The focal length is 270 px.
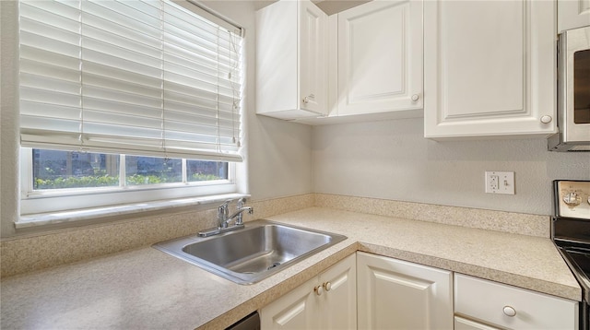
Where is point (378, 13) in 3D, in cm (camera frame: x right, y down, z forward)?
(46, -84, 147)

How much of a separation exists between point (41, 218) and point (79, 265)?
201mm

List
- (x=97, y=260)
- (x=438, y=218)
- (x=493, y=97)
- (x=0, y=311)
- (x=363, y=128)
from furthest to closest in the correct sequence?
(x=363, y=128), (x=438, y=218), (x=493, y=97), (x=97, y=260), (x=0, y=311)

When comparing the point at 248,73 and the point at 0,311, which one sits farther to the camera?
the point at 248,73

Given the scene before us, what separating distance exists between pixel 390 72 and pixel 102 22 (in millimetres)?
1335

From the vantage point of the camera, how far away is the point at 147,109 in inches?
46.9

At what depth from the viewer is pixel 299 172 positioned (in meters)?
2.00

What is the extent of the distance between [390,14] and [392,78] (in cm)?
35

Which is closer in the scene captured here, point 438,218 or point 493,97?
point 493,97

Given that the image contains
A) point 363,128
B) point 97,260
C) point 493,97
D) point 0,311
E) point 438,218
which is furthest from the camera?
point 363,128

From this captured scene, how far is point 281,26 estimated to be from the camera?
153 centimetres

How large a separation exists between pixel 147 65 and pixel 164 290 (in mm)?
954

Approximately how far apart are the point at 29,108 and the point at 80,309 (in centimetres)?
71

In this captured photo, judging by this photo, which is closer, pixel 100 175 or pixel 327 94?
pixel 100 175

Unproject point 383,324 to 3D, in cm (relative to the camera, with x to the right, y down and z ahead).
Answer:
(39, 70, 117)

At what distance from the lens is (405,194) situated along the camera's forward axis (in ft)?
5.60

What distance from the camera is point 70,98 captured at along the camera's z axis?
3.21ft

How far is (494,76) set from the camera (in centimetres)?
115

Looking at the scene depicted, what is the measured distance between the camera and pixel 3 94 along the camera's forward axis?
2.68 feet

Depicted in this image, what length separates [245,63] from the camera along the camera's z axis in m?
1.59

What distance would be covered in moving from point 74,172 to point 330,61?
1.42 meters

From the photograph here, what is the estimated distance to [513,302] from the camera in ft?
2.94

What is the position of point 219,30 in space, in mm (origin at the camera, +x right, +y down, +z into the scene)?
(-420, -751, 1487)
